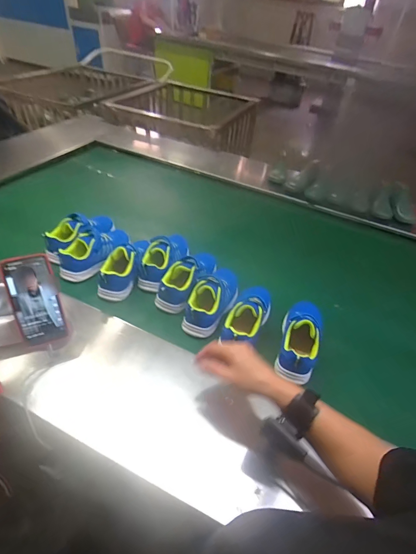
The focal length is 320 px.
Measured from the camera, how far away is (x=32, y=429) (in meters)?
0.52

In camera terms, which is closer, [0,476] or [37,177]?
[0,476]

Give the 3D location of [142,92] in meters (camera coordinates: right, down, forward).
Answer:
(-0.393, -1.095, 2.023)

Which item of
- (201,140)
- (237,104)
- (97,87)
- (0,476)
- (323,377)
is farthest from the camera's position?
(97,87)

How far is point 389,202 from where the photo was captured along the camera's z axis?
108.2 cm

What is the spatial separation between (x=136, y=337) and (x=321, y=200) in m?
0.85

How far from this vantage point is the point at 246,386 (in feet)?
1.49

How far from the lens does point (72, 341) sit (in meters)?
0.62

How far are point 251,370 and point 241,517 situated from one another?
20.7 cm

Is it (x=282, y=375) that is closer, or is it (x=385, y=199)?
(x=282, y=375)

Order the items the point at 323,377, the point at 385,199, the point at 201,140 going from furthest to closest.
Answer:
the point at 201,140
the point at 323,377
the point at 385,199

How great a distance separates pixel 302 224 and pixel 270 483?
96.0cm

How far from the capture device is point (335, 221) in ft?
3.80

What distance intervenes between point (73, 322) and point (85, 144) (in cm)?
102.2

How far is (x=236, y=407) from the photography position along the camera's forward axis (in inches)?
21.60

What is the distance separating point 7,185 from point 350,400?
1426 mm

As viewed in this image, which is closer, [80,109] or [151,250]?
[151,250]

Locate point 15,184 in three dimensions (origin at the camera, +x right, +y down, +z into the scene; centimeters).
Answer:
(-64.0, -30.3, 110.0)

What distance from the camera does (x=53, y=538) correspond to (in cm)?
52.8

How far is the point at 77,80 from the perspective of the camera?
2.28 meters

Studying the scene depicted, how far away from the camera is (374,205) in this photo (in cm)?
112.8

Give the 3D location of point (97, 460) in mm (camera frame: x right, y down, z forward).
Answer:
(-176, 295, 490)

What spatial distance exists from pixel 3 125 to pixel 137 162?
66.6 centimetres
